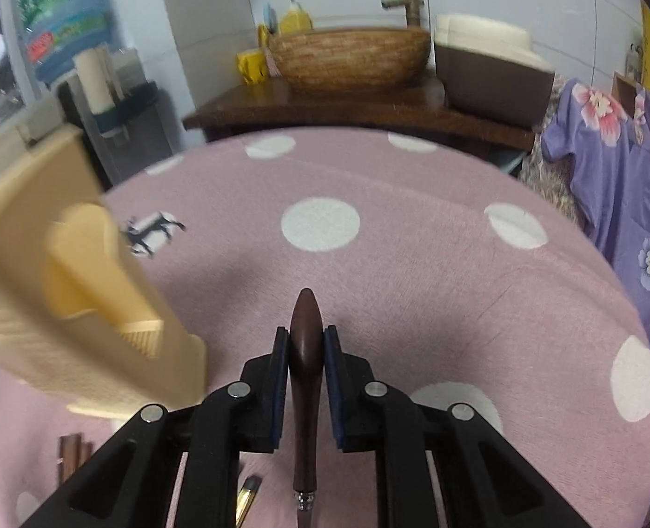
Figure out whether the spot at pixel x=195, y=55 or the spot at pixel x=129, y=217 is nearer the camera.
The spot at pixel x=129, y=217.

Distance of the spot at pixel x=218, y=219 relative to the spot at pixel x=129, y=217?
Approx. 147 mm.

Okay, how far behind the spot at pixel x=413, y=208 does the spot at pixel x=136, y=163 sit?
Approx. 402 mm.

What's the z-distance of the spot at pixel x=218, y=219 from the camera?
Approx. 268 mm.

Give me the depth of the spot at pixel x=90, y=440.
Approx. 121 mm.

How far from the camera would you say the spot at pixel x=104, y=177 is?
Approx. 561 mm.

